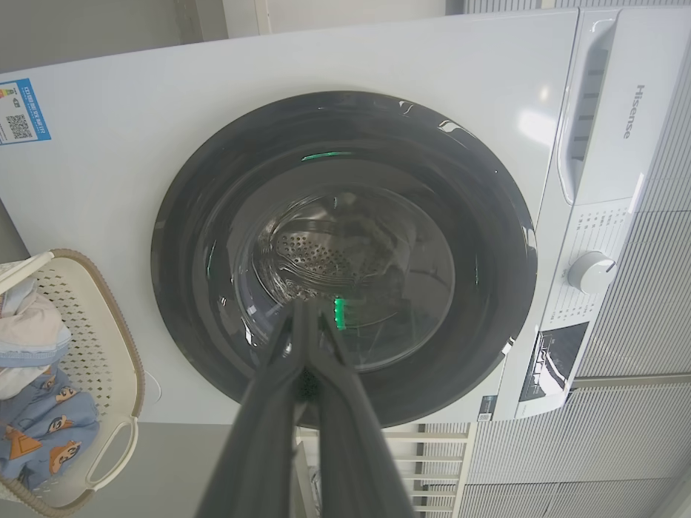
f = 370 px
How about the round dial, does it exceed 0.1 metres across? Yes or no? no
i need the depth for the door Around 0.439 metres.
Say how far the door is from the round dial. I'd say 0.505 metres.
